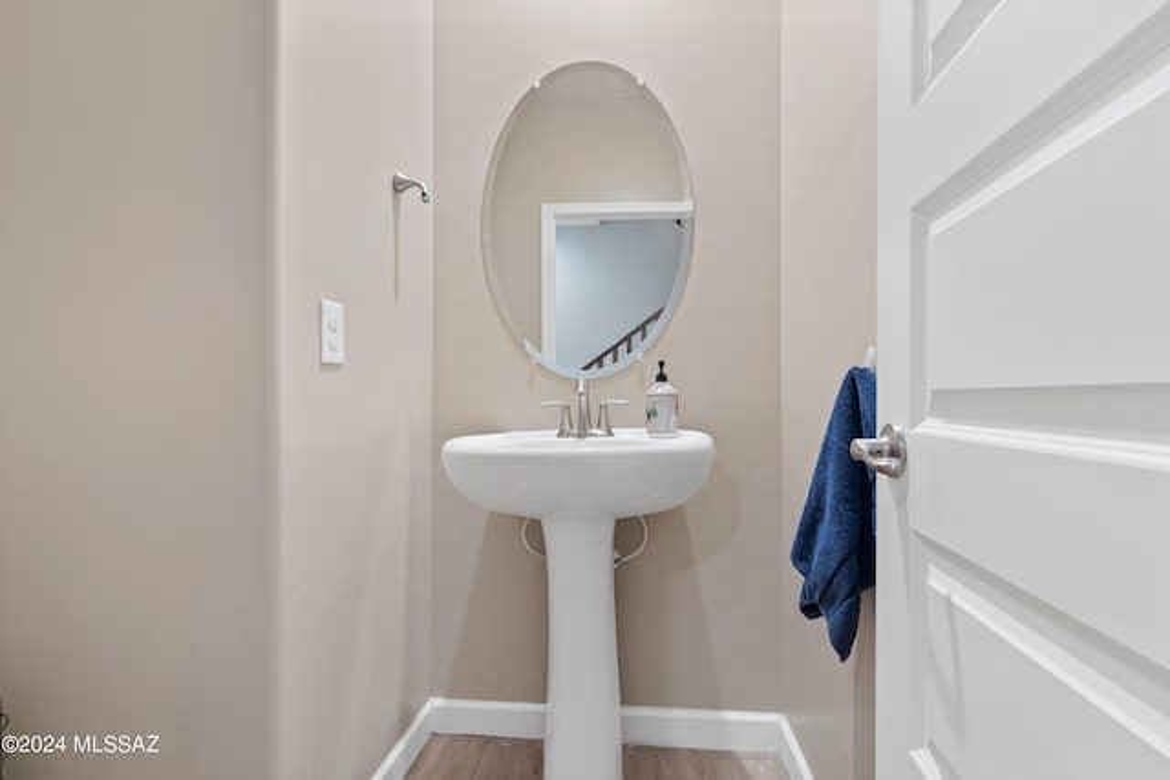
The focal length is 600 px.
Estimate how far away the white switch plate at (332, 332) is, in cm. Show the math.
Edges: (331, 300), (332, 365)
Actual size ≈ 12.6 cm
Size in the image = sqrt((332 - 331)^2 + (365 - 300)^2) = 65 px
Distance = focal length * actual size / size in the image = 600 * 12.6 / 65 = 116.3 cm
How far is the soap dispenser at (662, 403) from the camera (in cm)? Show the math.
Edges: (661, 360), (663, 436)
Actual size ≈ 19.0 cm
Size in the image = sqrt((663 - 661)^2 + (436 - 360)^2) = 76 px
Distance = focal length * actual size / size in the image = 600 * 19.0 / 76 = 150.0 cm
